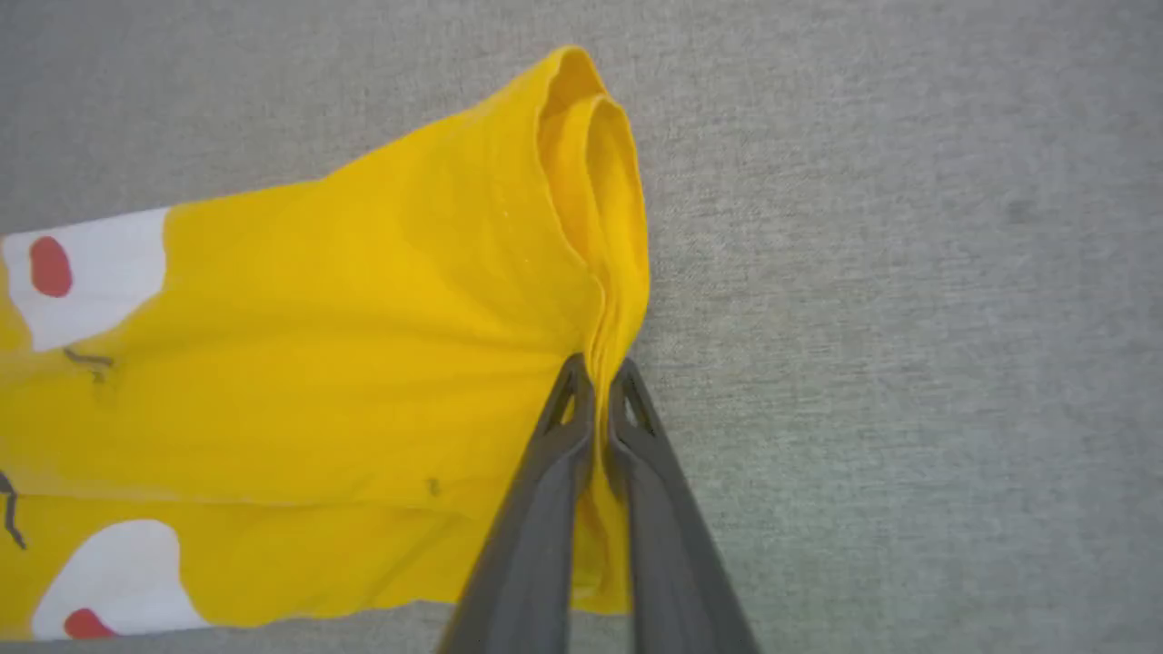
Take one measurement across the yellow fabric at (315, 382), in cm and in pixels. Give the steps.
Actual span ≈ 12.4 cm
Opposite edges: (239, 195), (405, 602)
Span in pixels = √((405 − 239)² + (602 − 195)²) = 440 px
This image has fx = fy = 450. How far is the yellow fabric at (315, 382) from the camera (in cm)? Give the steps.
Distance from the camera = focal length × actual span / span in pixels = 450 × 12.4 / 440 = 12.7 cm
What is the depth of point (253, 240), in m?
0.123
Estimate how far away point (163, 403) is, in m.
0.126
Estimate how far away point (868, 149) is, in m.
0.106
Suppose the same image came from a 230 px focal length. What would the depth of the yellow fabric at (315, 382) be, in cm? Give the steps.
Distance from the camera = focal length × actual span / span in pixels = 230 × 12.4 / 440 = 6.5 cm
